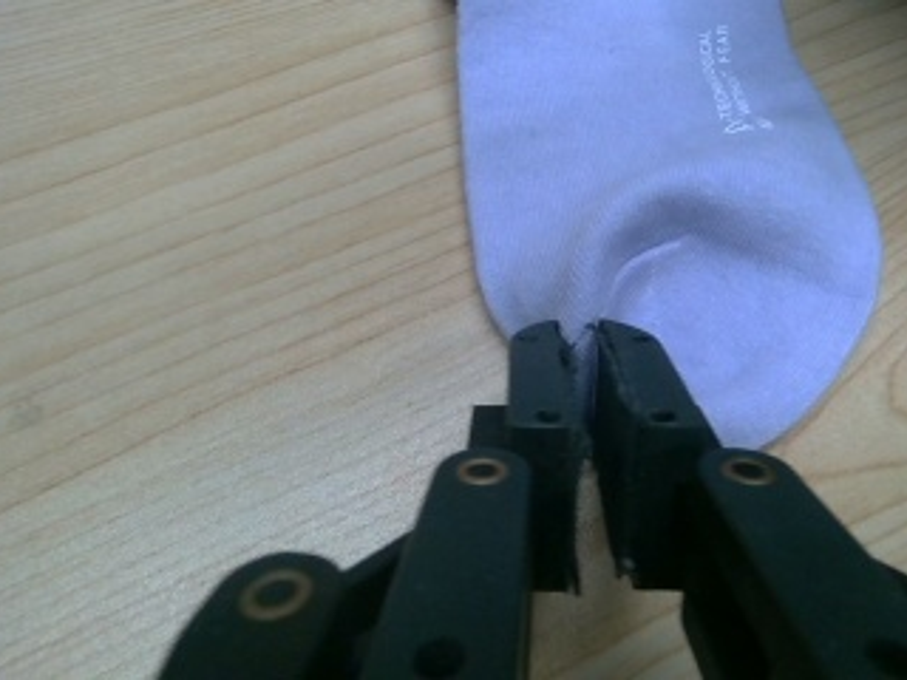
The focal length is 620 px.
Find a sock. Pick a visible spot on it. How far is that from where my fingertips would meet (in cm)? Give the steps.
Where the fingertips would meet: at (568, 381), depth ≈ 11.4 cm
Sock: at (673, 213), depth ≈ 11.0 cm
Forward = object depth - fingertip depth = 11.0 - 11.4 = -0.4 cm
Right of the fingertips ≈ 1.8 cm
Down from the fingertips ≈ -3.0 cm
Distance = sqrt(forward^2 + right^2 + down^2) = sqrt((-0.4)^2 + 1.8^2 + (-3.0)^2) = 3.5 cm
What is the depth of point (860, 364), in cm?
11.7
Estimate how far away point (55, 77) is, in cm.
14.1
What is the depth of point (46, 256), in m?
0.12
